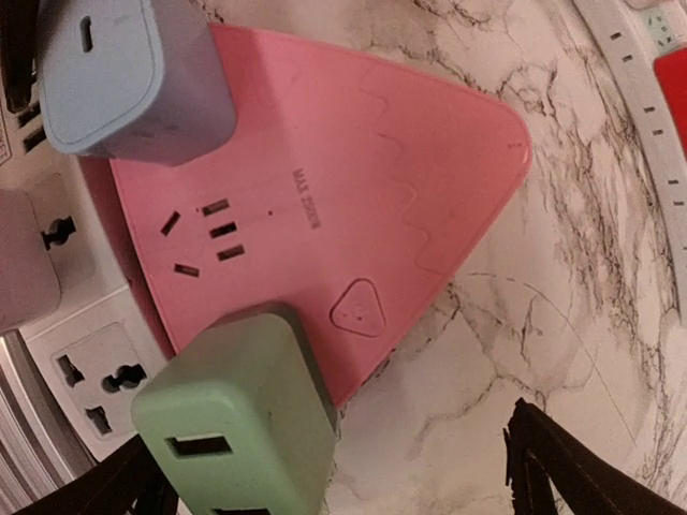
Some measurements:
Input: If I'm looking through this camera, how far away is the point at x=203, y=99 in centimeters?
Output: About 6.5 centimetres.
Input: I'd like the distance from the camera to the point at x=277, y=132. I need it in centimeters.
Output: I'd estimate 8.8 centimetres.
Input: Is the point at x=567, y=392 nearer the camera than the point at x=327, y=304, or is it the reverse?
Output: Going with the point at x=327, y=304.
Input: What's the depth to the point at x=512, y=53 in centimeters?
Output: Approximately 13.7 centimetres.
